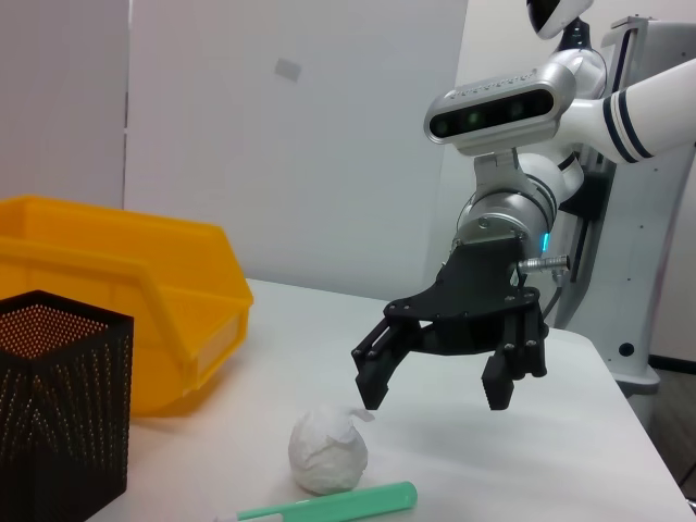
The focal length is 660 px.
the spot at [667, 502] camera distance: 45.7cm
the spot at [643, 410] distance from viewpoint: 218.2cm
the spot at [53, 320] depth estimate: 39.1cm
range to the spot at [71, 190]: 86.6cm
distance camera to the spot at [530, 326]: 36.4cm
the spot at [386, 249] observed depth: 85.9cm
